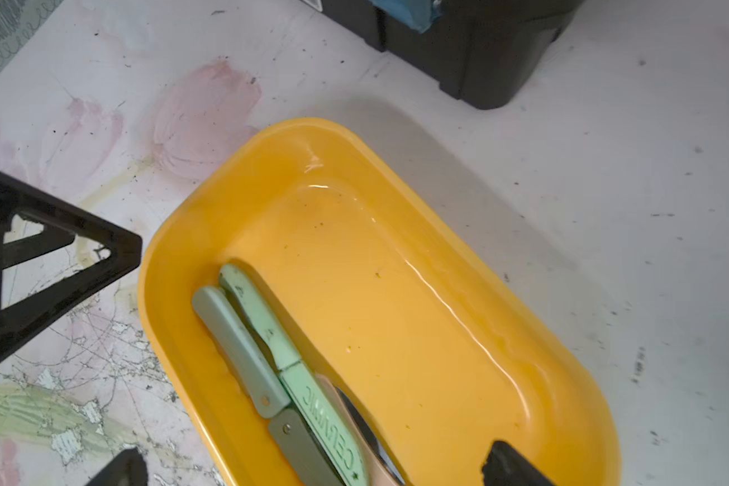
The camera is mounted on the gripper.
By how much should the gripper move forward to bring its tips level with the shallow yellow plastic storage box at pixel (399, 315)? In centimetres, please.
Around 14.2 centimetres
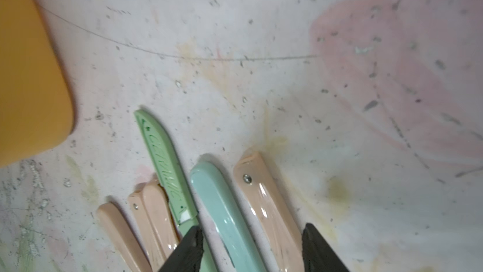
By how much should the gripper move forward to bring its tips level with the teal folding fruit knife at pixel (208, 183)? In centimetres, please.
Around 3.5 centimetres
